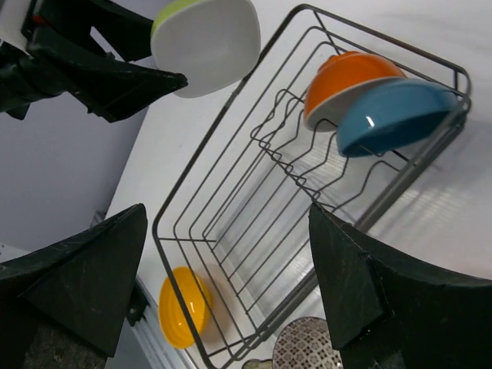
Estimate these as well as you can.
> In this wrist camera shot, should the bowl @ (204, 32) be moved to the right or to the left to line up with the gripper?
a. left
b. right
b.
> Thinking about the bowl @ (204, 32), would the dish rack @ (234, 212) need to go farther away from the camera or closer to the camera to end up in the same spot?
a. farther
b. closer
b.
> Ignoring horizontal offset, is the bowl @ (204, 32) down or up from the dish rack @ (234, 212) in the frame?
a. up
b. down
a.
